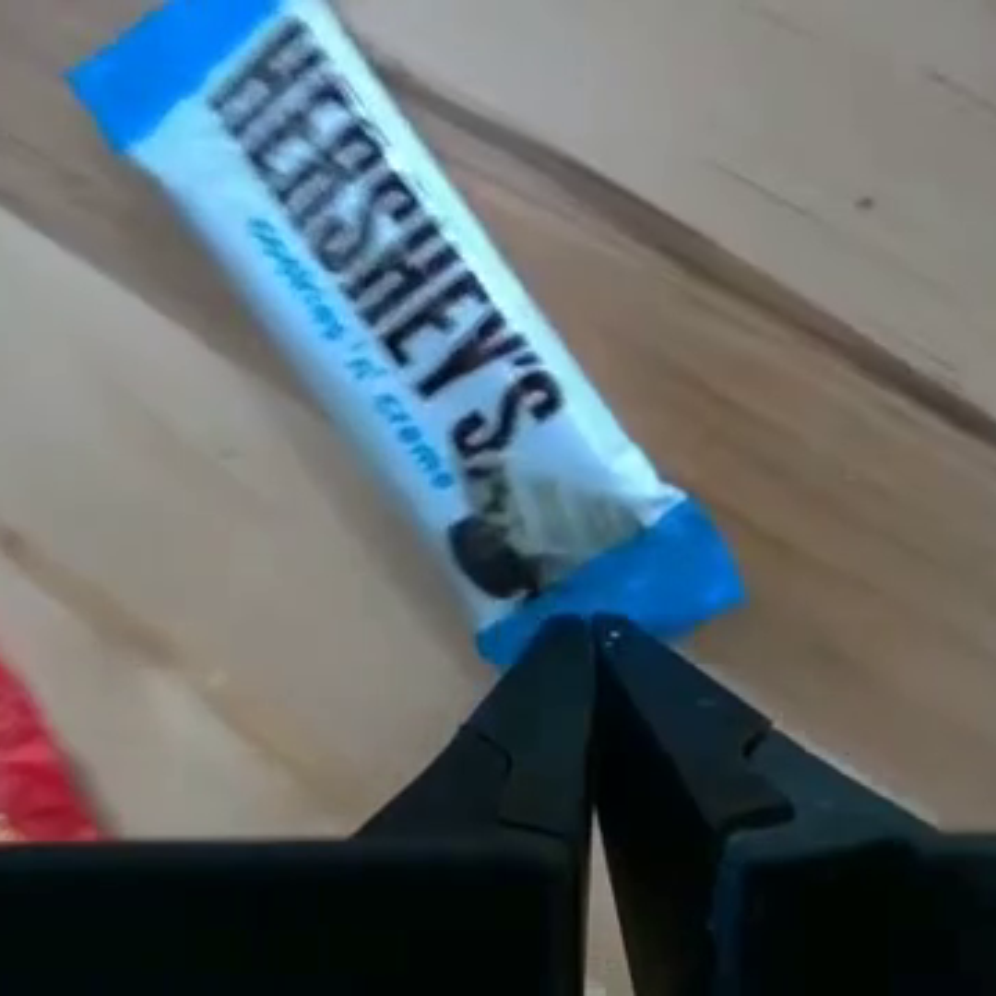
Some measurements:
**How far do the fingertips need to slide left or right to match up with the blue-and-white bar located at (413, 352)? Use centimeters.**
Roughly 2.2 centimeters to the left for the blue-and-white bar located at (413, 352).

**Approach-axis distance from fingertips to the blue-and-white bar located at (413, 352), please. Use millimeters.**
About 7 millimeters, forward only.

